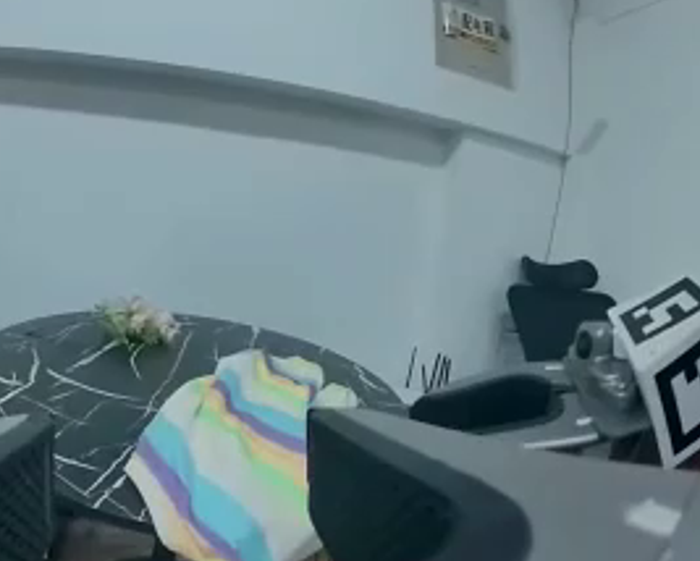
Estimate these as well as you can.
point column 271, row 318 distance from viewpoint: 1.46 m
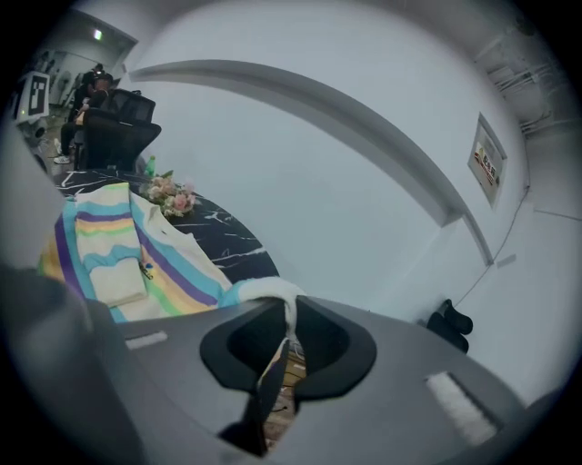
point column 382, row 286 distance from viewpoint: 0.79 m
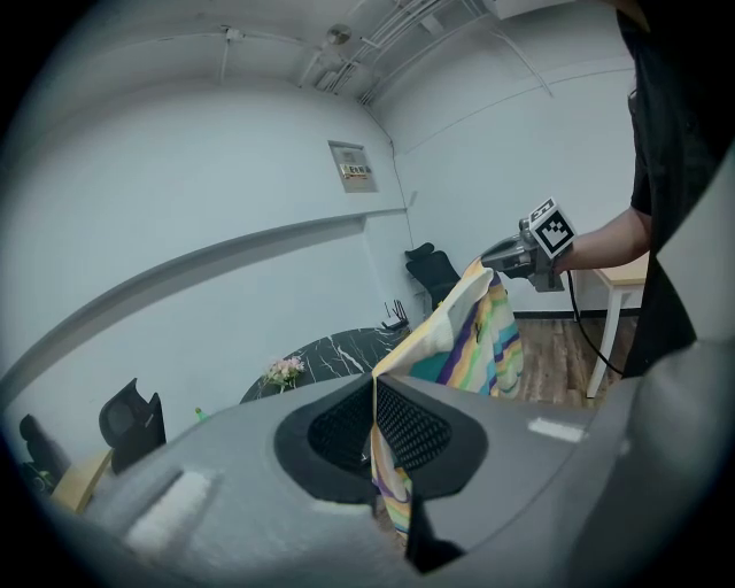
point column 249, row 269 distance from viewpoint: 1.03 m
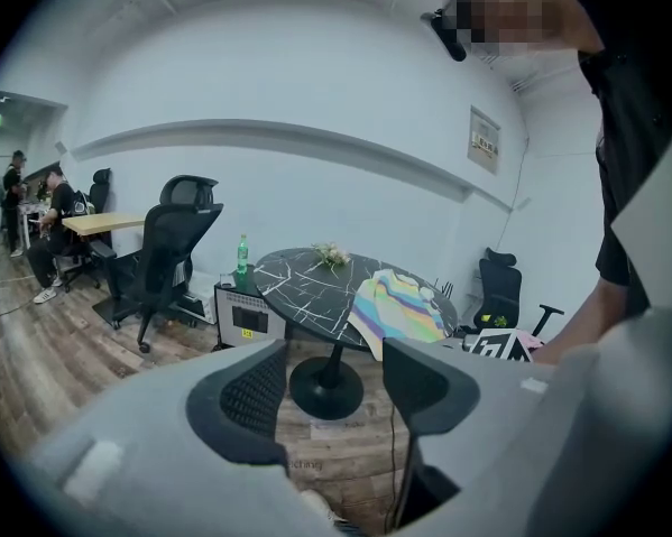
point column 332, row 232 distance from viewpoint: 1.28 m
